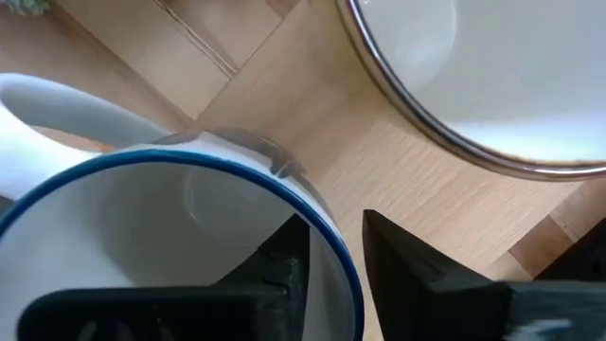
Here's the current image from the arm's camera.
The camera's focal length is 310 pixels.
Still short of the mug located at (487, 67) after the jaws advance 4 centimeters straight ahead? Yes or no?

Yes.

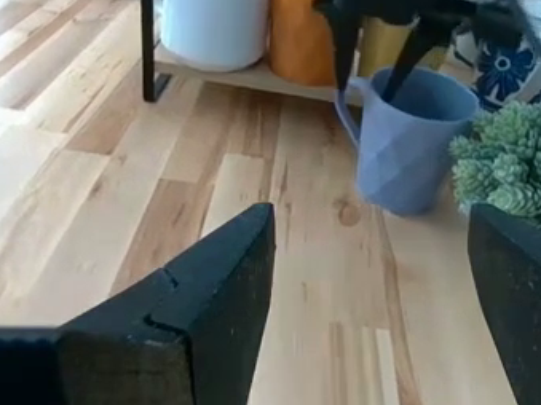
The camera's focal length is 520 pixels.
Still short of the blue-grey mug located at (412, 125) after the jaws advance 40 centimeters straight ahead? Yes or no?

No.

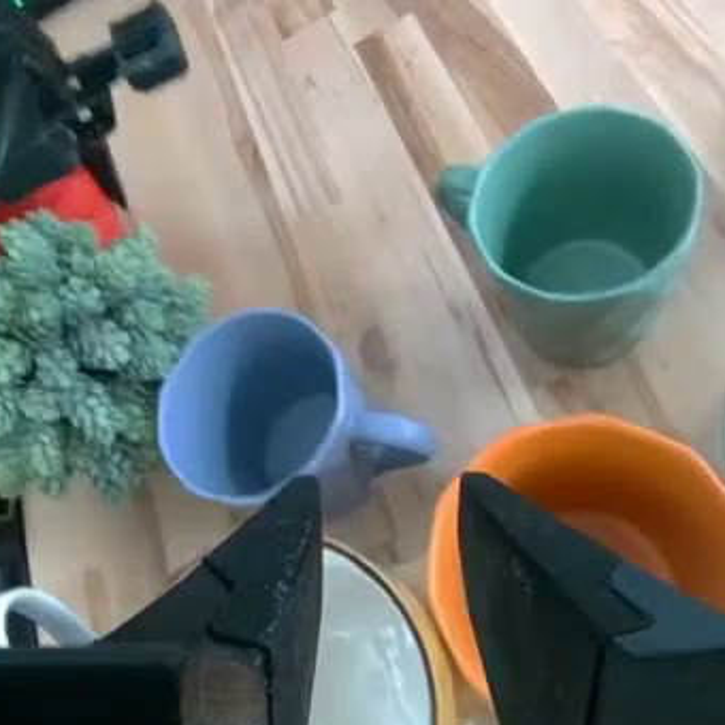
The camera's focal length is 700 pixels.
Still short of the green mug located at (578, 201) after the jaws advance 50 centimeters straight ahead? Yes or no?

No.

